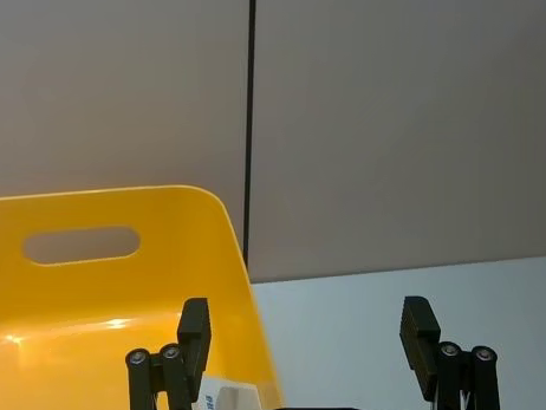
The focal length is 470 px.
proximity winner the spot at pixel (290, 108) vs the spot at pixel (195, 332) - the spot at pixel (195, 332)
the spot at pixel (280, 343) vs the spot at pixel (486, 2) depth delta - 6.9 centimetres
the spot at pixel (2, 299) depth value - 34.2 centimetres
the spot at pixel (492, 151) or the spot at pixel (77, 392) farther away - the spot at pixel (492, 151)
